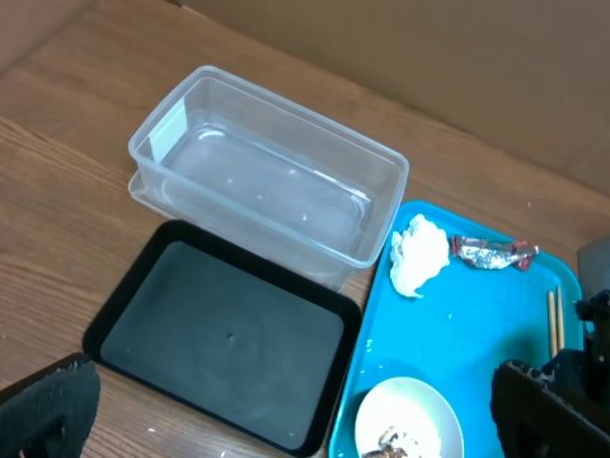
The surface at [534, 166] or the surface at [267, 136], which one's closer?
Answer: It's the surface at [267, 136].
How far apart are the surface at [381, 163] and the surface at [357, 206] in real space, point to point?
Answer: About 8.2 cm, straight-line.
Can you tell me which is farther away, the surface at [290, 117] or the surface at [421, 42]?
Answer: My answer is the surface at [421, 42].
How distant is the surface at [534, 166] from the surface at [421, 42]?
Answer: It's about 31.4 cm.
I want to know how far the surface at [381, 163] is from the camera.
Answer: Roughly 56.4 cm from the viewpoint.
Estimate the true distance between the surface at [267, 136] and the surface at [247, 56].
Answer: That's roughly 21.7 cm.
